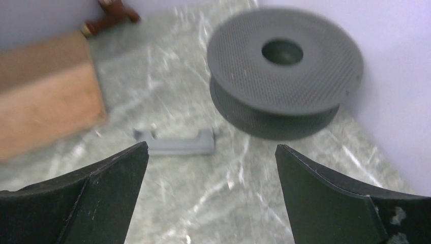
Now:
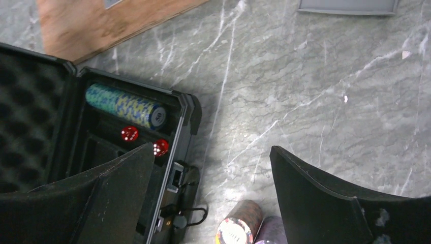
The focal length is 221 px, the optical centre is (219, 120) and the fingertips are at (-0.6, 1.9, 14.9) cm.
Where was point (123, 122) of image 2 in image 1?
out of view
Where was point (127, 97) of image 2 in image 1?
out of view
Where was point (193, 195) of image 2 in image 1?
out of view
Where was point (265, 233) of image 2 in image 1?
out of view
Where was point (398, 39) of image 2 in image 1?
[221, 171]
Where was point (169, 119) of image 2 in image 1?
out of view
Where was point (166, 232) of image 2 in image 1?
out of view
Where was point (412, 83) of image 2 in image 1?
[243, 211]
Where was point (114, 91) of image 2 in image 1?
out of view
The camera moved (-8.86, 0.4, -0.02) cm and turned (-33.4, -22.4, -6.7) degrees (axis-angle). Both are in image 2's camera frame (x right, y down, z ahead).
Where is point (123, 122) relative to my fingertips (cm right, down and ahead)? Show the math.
Match in image 1: out of view, so can't triangulate
Depth ~ 36.0 cm
Right of the camera = (x - centre x) * depth / focal length = (123 - 219) * 36.0 / 221 = -15.6 cm
Down from the camera = (y - centre y) * depth / focal length = (122 - 120) * 36.0 / 221 = 0.3 cm
From the fingertips = (right, down, depth) - fingertips = (-15.6, 0.3, 36.0) - (-0.6, 1.9, 14.9) = (-15.0, -1.6, 21.1) cm
Would the fingertips close on that exact spot? no
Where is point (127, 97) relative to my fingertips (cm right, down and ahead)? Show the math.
Match in image 1: out of view, so can't triangulate
Depth ~ 31.1 cm
Right of the camera = (x - centre x) * depth / focal length = (127 - 219) * 31.1 / 221 = -12.9 cm
Down from the camera = (y - centre y) * depth / focal length = (97 - 120) * 31.1 / 221 = -3.2 cm
From the fingertips = (right, down, depth) - fingertips = (-12.9, -3.2, 31.1) - (-0.6, 1.9, 14.9) = (-12.3, -5.1, 16.2) cm
Would the fingertips close on that exact spot? no
